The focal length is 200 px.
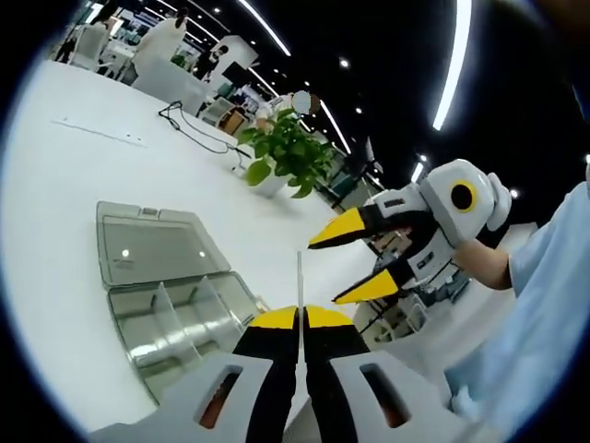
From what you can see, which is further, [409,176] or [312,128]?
[312,128]

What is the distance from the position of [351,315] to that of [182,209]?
458mm

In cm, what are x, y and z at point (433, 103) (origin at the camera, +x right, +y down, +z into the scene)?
(215.3, -186.6, 213.6)

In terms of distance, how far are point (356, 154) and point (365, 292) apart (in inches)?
82.61

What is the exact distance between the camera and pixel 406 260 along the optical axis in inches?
5.55

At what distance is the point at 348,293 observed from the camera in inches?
5.24

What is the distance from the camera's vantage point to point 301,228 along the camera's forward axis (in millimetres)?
723

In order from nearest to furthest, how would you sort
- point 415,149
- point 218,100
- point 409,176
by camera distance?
1. point 218,100
2. point 415,149
3. point 409,176

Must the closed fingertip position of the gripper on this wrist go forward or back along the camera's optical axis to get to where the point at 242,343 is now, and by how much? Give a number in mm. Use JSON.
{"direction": "back", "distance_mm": 50}

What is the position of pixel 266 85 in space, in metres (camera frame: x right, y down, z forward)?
(-0.931, -3.859, 4.545)

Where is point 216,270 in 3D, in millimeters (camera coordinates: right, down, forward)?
(-104, 63, 222)

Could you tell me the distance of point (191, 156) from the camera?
482mm

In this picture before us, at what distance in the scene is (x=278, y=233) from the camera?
533 mm

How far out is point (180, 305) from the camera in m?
0.173

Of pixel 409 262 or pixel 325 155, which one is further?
pixel 325 155

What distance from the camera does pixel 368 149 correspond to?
196.0 cm

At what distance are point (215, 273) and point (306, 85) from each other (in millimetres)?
5619

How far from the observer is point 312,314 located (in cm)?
9.5

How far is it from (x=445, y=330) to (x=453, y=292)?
2.865 ft

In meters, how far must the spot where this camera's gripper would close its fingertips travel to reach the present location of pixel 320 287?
0.360

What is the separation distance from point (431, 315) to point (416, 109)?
3.338 metres

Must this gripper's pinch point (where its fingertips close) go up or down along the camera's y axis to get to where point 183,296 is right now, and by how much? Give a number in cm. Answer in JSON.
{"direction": "down", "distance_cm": 2.6}

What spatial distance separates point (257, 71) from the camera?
409.7 centimetres

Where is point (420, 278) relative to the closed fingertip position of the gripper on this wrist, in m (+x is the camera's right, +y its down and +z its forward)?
(0.098, -0.010, 0.019)

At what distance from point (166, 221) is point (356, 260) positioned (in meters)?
0.892

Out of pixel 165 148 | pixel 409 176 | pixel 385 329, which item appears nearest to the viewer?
pixel 165 148

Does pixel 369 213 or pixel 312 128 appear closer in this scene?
pixel 369 213
